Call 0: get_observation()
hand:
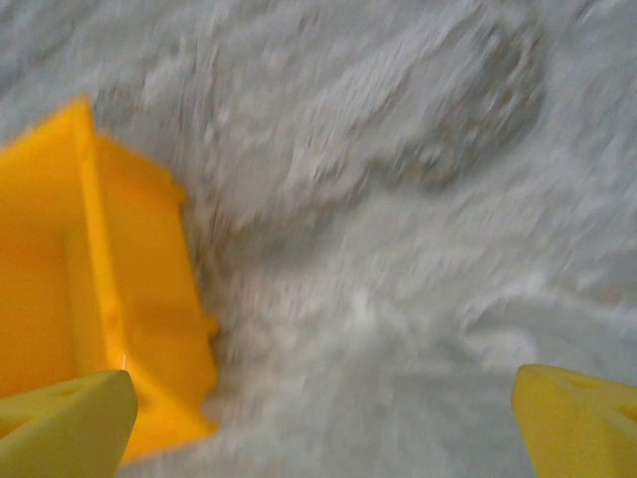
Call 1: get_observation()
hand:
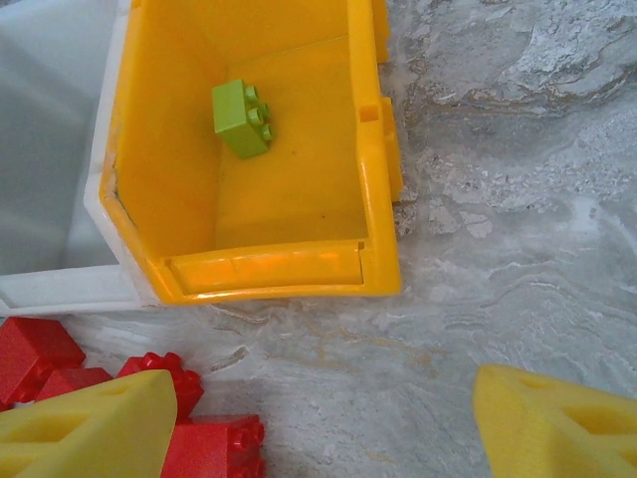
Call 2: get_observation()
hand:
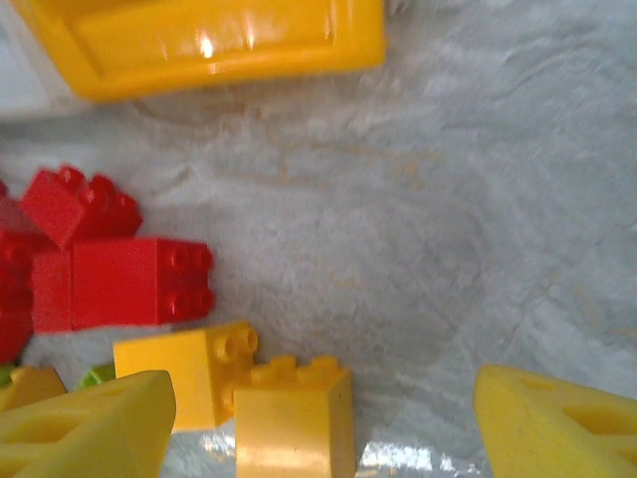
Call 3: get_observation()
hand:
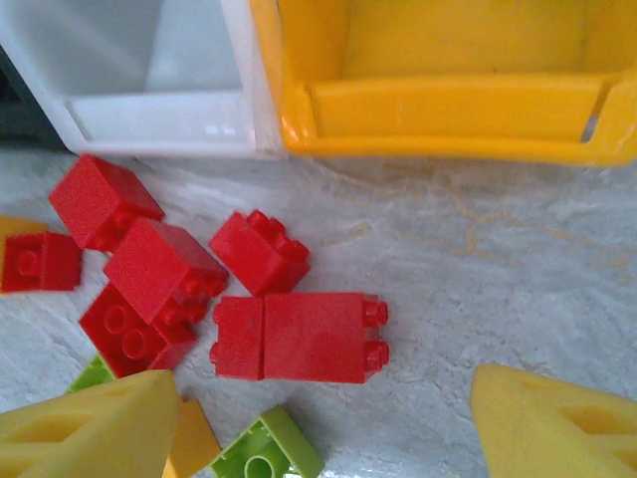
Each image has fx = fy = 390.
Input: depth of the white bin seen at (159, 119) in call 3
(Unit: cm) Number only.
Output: 16.9
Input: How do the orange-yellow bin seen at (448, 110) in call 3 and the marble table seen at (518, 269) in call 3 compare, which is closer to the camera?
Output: orange-yellow bin
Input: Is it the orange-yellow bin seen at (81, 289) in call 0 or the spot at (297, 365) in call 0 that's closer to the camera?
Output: spot at (297, 365) in call 0
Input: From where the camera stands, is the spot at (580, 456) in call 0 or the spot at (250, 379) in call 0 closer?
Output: spot at (580, 456) in call 0
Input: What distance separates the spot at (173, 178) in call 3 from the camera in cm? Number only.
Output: 21.2
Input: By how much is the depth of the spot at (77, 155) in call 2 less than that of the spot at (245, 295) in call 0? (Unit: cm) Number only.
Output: 4.0
